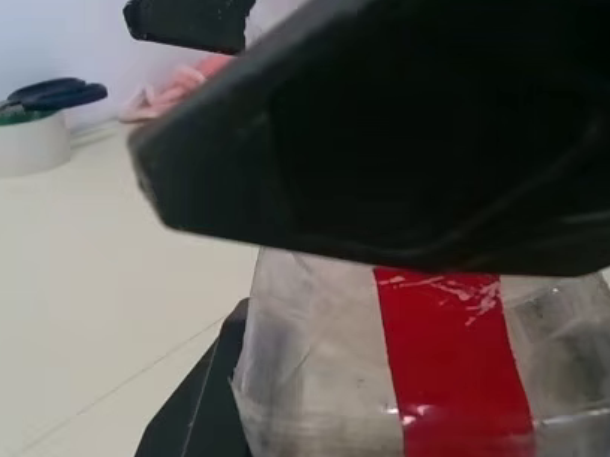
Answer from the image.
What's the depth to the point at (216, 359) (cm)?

7.1 centimetres

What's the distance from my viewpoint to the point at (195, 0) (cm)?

9.9 centimetres

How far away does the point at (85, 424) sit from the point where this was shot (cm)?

25.8 centimetres

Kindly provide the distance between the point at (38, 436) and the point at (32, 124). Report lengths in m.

0.378 metres

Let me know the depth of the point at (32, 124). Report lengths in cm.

55.7 centimetres

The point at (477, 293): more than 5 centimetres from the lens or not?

yes

